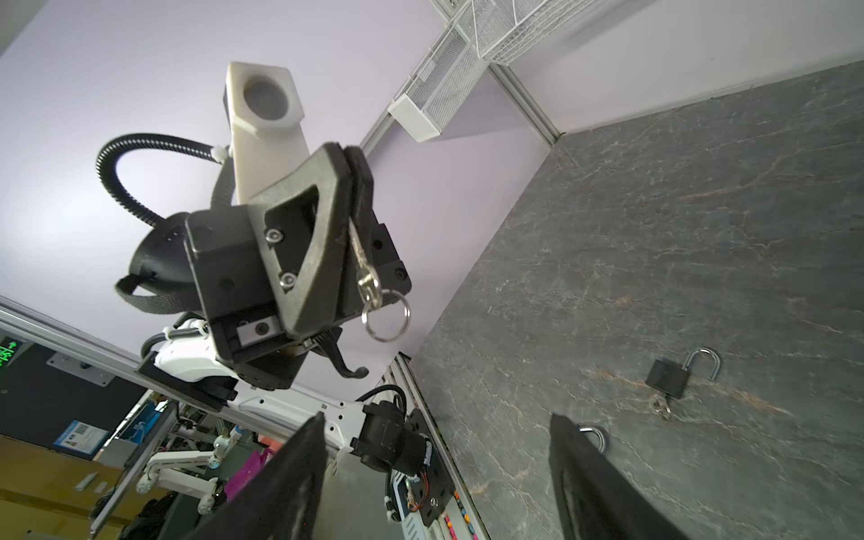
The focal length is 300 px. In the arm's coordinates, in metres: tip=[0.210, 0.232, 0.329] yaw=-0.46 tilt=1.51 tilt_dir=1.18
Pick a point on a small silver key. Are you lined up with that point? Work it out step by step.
Small silver key: pixel (359, 248)
Going straight down, the gripper lands: below the picture
Gap right in the picture ≈ 0.008 m
Gap up in the picture ≈ 0.045 m
Picture right, in the arm's axes = (cos(yaw), sin(yaw)) = (cos(-0.46), sin(-0.46)) = (0.896, -0.444)
Picture up, in the arm's axes = (-sin(yaw), cos(yaw)) = (0.444, 0.896)
Move = gap right × picture right + gap up × picture up = 0.008 × (0.896, -0.444) + 0.045 × (0.444, 0.896) = (0.027, 0.037) m
Target = tip + move = (0.210, 0.232) + (0.027, 0.037) = (0.237, 0.269) m
Distance to move = √(0.027² + 0.037²) = 0.046 m
Lined up (within 0.02 m)? 0.046 ≥ 0.02, so no
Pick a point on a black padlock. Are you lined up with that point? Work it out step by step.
Black padlock: pixel (666, 371)
Going straight down, the gripper lands: below the picture
Gap right in the picture ≈ 0.039 m
Gap up in the picture ≈ 0.163 m
Picture right, in the arm's axes = (cos(yaw), sin(yaw)) = (cos(-0.46), sin(-0.46)) = (0.896, -0.444)
Picture up, in the arm's axes = (-sin(yaw), cos(yaw)) = (0.444, 0.896)
Move = gap right × picture right + gap up × picture up = 0.039 × (0.896, -0.444) + 0.163 × (0.444, 0.896) = (0.107, 0.129) m
Target = tip + move = (0.210, 0.232) + (0.107, 0.129) = (0.317, 0.361) m
Distance to move = √(0.107² + 0.129²) = 0.168 m
Lined up (within 0.02 m)? 0.168 ≥ 0.02, so no
